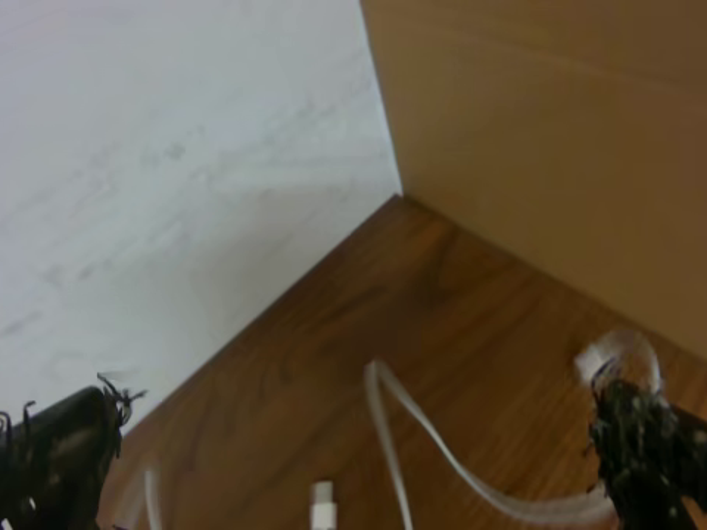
1. how far away is the tan panel at (x=616, y=164) from the camera in this shot
Roughly 24.7 centimeters.
2. Distance of point (x=34, y=479) from the lens?
Roughly 7.0 centimeters.
3. Between point (x=473, y=103) and the white wall at (x=102, y=177), which is at greater depth?
Point (x=473, y=103).
